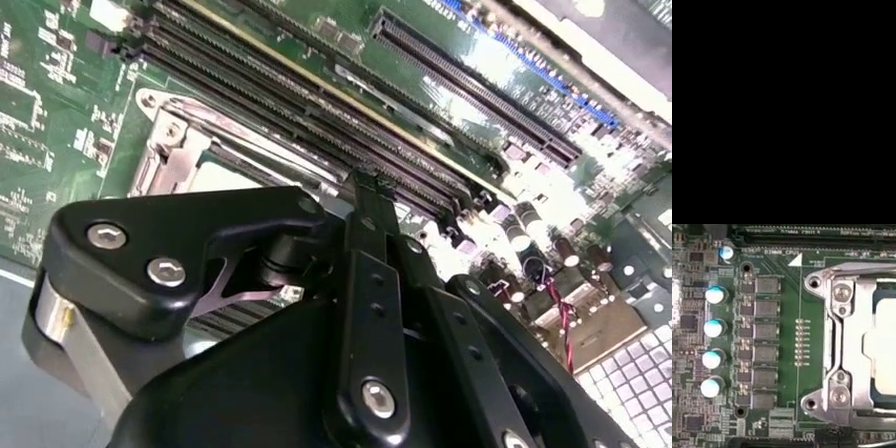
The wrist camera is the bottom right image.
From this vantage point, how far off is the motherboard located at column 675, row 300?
About 19 cm.
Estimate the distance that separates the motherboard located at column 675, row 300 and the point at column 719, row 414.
About 6 cm.
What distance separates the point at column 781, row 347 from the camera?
About 18 cm.
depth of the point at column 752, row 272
About 18 cm.
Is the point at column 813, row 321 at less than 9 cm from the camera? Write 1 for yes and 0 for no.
0
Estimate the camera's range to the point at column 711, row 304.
About 18 cm.
